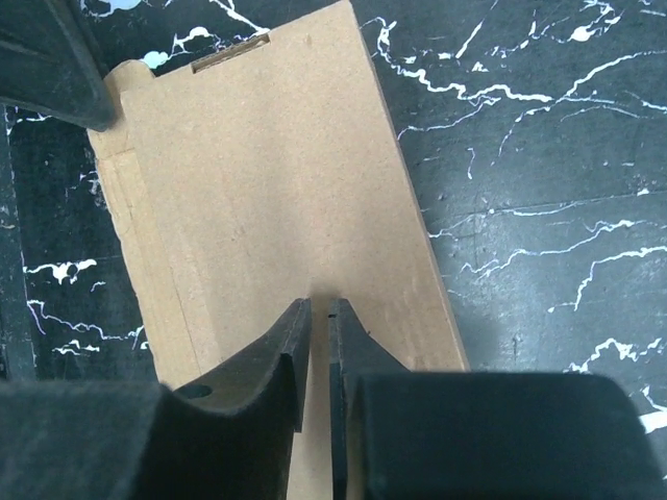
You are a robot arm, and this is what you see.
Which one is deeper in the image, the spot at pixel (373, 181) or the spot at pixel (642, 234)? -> The spot at pixel (642, 234).
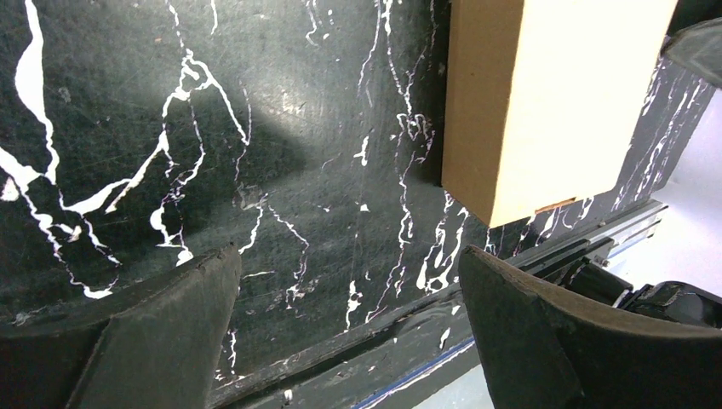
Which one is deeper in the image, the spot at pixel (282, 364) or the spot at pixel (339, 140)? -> The spot at pixel (282, 364).
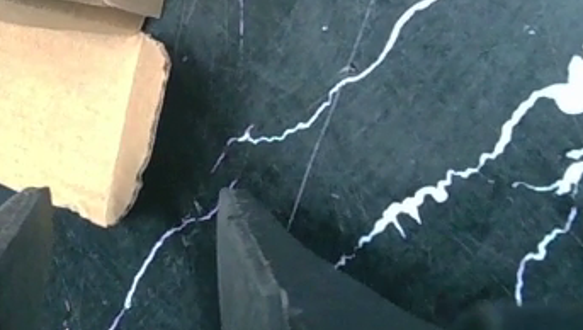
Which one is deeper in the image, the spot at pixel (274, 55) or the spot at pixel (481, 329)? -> The spot at pixel (274, 55).
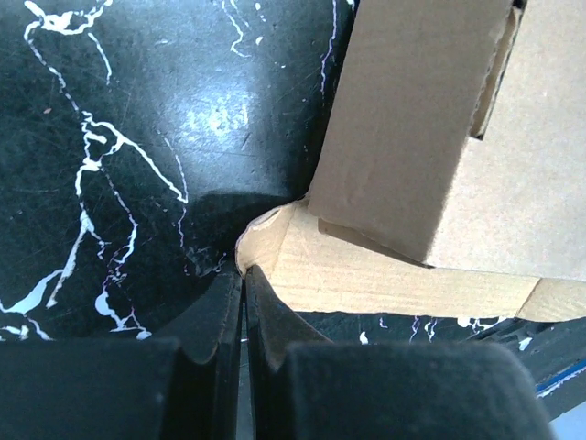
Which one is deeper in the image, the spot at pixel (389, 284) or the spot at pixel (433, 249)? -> The spot at pixel (389, 284).
